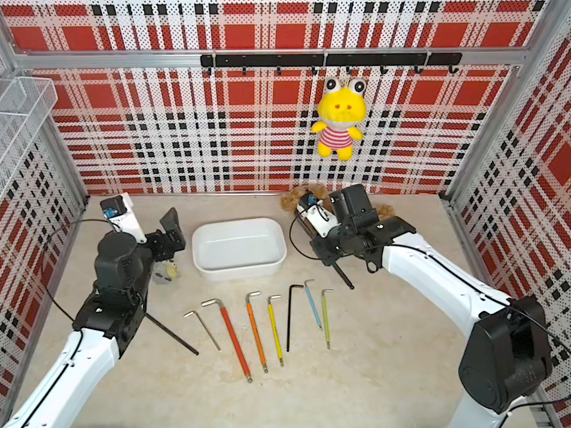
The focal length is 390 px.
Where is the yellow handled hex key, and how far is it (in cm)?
(274, 325), 95.5 cm
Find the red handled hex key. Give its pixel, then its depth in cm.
(227, 322), 95.7 cm
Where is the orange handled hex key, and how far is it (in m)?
(256, 331), 0.943 m
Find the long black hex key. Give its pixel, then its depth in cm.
(147, 314), 97.7 cm
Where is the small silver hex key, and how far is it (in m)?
(192, 312), 0.977 m
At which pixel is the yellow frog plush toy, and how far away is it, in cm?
(341, 107), 92.9 cm
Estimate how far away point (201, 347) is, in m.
0.92
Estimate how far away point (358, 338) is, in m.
0.94
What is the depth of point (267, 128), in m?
1.11
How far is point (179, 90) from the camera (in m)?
1.01
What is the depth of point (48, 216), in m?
1.10
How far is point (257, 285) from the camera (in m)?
1.03
